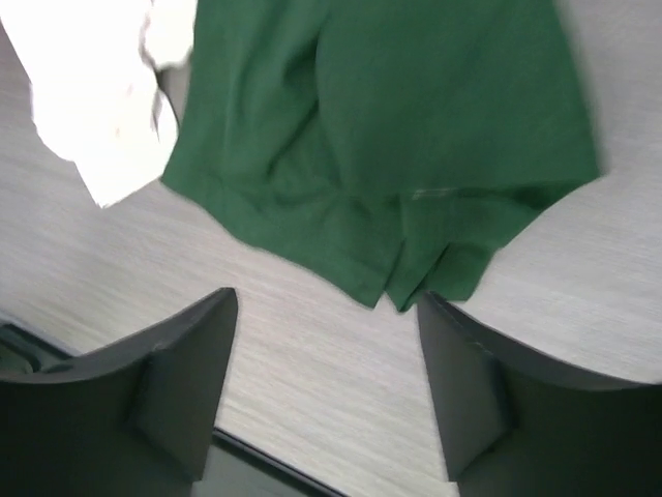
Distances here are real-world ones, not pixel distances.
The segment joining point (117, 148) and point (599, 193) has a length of 323 millimetres.
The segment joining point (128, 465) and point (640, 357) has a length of 252 millimetres.
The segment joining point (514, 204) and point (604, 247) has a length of 60 millimetres.
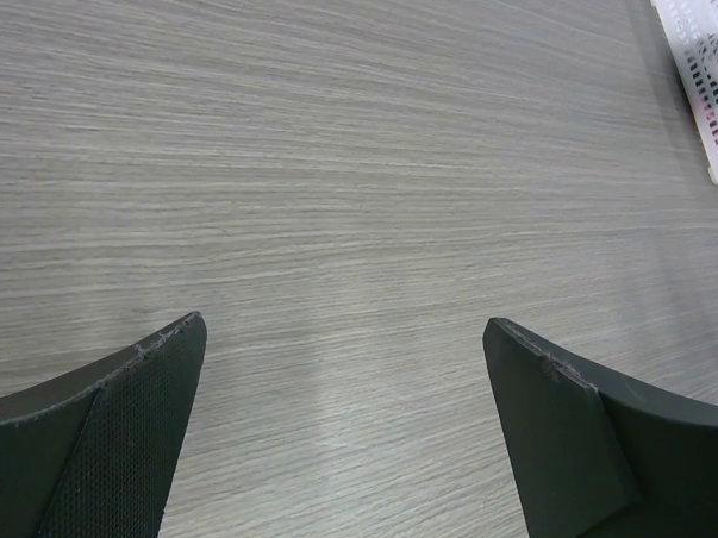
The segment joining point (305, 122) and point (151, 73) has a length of 86 millimetres.
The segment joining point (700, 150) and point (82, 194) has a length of 624 millimetres.
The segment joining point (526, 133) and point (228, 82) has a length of 243 millimetres.
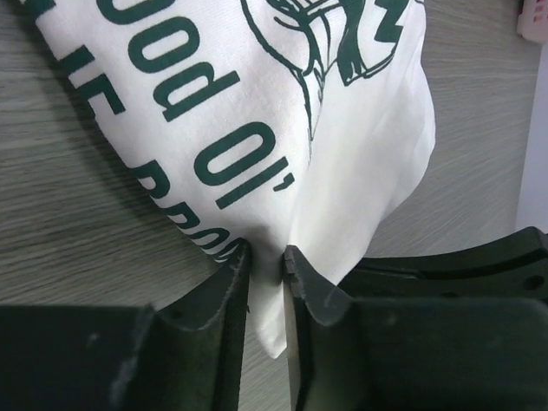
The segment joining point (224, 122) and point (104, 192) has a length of 55 millimetres.
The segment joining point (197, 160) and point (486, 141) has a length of 431 millimetres.
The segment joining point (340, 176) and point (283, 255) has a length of 59 millimetres.
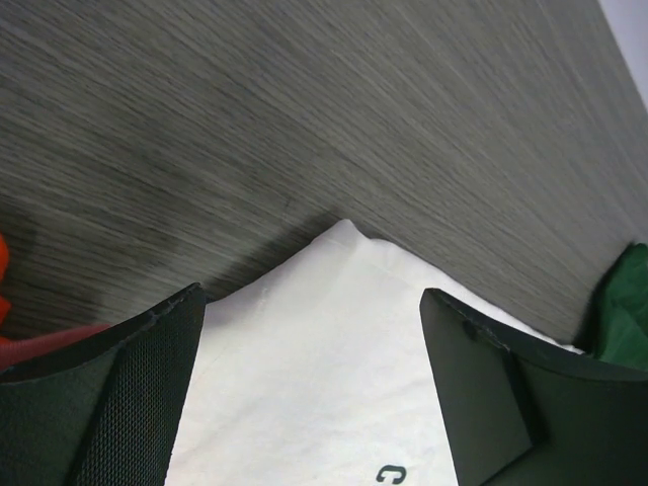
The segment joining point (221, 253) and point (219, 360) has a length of 53 millimetres.
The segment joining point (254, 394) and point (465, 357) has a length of 130 millimetres.
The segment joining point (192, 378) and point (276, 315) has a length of 48 millimetres.
